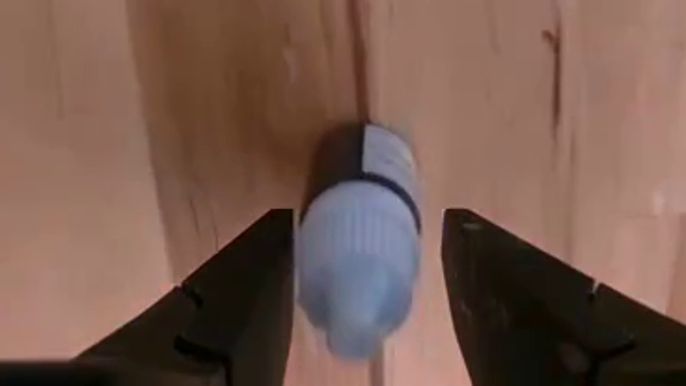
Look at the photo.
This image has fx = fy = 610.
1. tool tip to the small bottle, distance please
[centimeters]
About 1.8 centimetres.
